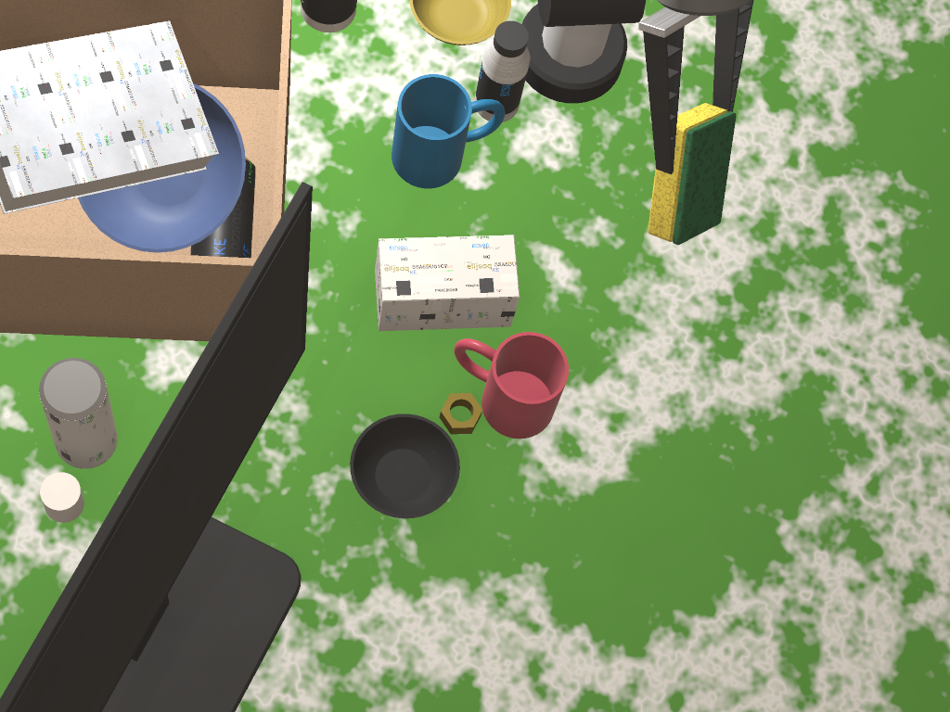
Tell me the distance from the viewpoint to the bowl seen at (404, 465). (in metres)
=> Roughly 1.7 meters
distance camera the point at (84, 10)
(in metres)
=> Roughly 1.7 meters
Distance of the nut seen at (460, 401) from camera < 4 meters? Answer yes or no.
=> Yes
